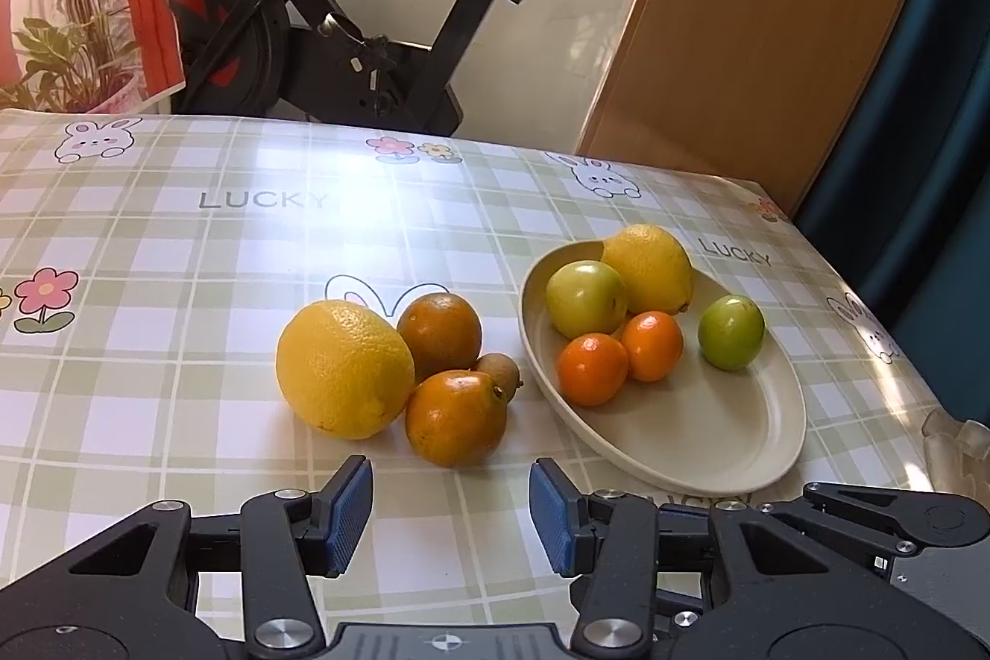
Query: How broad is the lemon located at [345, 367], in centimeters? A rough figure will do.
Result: Probably around 6 cm.
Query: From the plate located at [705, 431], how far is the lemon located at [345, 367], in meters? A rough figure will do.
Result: It comes to 0.21 m.
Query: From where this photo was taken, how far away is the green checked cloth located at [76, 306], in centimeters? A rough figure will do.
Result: That's 26 cm.
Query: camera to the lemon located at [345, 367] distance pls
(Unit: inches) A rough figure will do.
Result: Close to 8 in.
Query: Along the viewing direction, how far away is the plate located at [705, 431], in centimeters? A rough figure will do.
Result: Maybe 29 cm.
